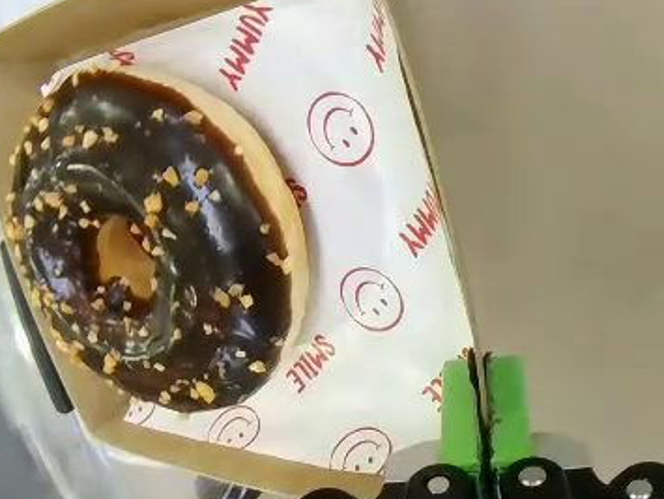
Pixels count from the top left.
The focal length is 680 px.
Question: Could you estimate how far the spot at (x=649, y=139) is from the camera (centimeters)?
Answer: 39.3 centimeters

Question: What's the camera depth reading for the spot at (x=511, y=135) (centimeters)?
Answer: 41.5 centimeters

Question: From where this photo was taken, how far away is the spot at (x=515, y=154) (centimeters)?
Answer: 41.9 centimeters

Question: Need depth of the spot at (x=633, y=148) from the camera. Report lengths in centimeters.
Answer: 39.8 centimeters

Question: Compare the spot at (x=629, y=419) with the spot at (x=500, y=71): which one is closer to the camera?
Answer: the spot at (x=500, y=71)

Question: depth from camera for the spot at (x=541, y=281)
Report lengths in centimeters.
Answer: 44.6 centimeters

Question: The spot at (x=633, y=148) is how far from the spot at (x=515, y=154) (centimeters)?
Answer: 7.7 centimeters

